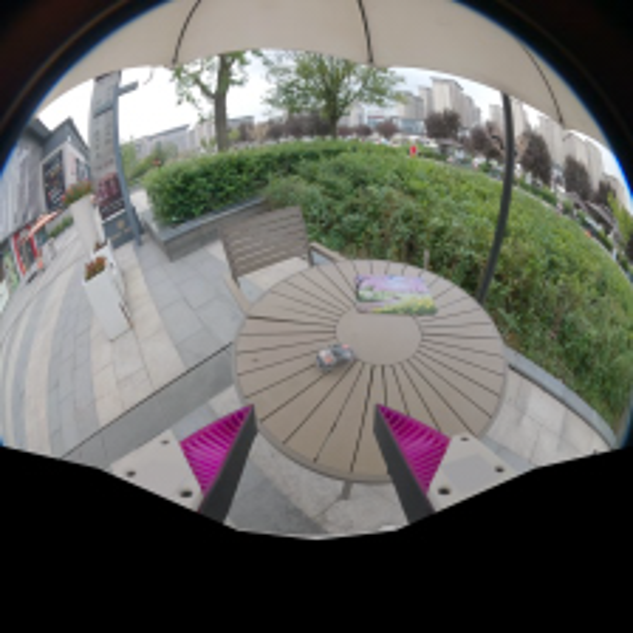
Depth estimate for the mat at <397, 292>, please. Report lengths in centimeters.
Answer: about 83 cm
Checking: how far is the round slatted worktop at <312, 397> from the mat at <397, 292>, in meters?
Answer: about 0.49 m
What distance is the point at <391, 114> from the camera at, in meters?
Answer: about 4.59 m
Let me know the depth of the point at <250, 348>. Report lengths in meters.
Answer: about 0.68 m
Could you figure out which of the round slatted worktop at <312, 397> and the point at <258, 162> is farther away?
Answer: the point at <258, 162>
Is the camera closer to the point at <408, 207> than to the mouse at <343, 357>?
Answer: no
